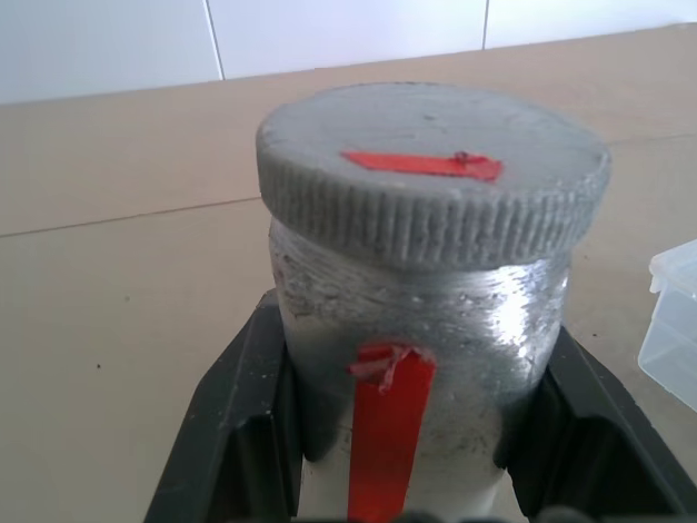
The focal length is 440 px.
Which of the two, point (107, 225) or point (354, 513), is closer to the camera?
point (354, 513)

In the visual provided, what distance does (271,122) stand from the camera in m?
0.062

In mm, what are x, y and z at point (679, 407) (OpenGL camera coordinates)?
(114, -51, -148)

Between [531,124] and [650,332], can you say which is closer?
[531,124]

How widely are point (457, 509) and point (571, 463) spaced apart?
0.022 m

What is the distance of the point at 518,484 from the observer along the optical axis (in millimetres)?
71

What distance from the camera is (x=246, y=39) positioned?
0.591 metres

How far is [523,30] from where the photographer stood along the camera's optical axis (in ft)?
2.154

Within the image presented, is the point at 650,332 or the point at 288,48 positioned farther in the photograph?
the point at 288,48

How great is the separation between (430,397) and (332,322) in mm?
17

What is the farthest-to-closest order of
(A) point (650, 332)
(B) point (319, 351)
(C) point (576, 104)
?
1. (C) point (576, 104)
2. (A) point (650, 332)
3. (B) point (319, 351)

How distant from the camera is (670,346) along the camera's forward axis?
14.9cm

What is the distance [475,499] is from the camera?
0.240 feet

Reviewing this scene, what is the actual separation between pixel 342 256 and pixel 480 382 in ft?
0.084

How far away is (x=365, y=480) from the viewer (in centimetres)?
6.8

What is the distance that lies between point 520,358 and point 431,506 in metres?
0.031

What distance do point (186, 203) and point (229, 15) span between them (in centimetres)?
40.1

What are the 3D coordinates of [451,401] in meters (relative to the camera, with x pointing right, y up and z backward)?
(0.014, -0.019, -0.059)

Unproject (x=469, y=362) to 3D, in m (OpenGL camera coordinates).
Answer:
(0.016, -0.013, -0.057)

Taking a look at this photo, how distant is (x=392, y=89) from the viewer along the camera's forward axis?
7.5 centimetres

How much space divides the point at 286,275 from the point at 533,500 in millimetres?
53

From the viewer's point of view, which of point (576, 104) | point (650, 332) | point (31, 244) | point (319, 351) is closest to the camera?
point (319, 351)

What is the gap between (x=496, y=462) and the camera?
0.228 ft
